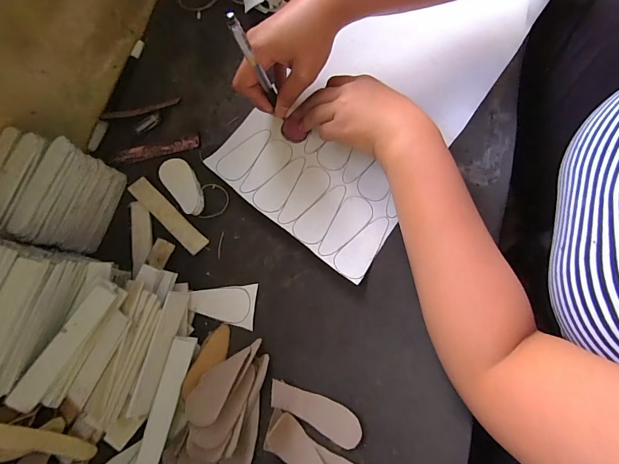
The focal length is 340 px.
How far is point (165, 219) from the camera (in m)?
0.363
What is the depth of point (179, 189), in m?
0.361
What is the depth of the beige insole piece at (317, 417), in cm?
30.2
